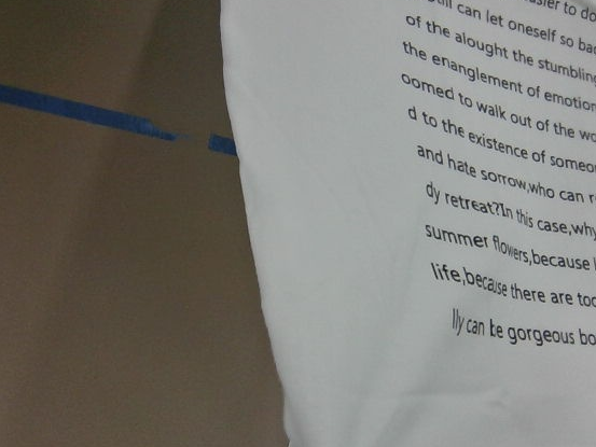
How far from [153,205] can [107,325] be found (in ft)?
0.254

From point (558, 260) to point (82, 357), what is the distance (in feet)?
0.860

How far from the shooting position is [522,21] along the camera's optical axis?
0.275m

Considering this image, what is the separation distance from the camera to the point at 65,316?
0.936ft

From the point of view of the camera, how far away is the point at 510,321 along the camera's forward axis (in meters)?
0.239

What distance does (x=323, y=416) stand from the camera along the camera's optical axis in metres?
0.177

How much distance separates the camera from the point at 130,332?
11.59 inches

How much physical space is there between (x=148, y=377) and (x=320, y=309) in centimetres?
14.6

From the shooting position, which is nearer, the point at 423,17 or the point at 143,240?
the point at 423,17

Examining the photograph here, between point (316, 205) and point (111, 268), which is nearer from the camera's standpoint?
point (316, 205)

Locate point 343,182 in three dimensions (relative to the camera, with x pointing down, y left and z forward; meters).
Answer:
(-0.019, -0.020, 0.228)

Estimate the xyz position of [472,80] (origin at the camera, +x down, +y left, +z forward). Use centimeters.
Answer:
(-7.3, -8.9, 25.9)

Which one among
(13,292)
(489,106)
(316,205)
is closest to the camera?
(316,205)

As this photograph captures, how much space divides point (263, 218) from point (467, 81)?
0.133 m

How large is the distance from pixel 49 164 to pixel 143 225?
65 mm

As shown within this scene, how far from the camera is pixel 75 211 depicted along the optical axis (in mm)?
297

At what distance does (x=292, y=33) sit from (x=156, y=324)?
182mm

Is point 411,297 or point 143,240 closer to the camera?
point 411,297

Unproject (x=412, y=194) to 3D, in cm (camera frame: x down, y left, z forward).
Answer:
(-1.4, -5.4, 23.7)

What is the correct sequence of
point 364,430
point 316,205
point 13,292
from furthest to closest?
point 13,292, point 316,205, point 364,430

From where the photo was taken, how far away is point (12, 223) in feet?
0.936

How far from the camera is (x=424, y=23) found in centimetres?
26.2

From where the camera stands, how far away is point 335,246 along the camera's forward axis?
215 millimetres
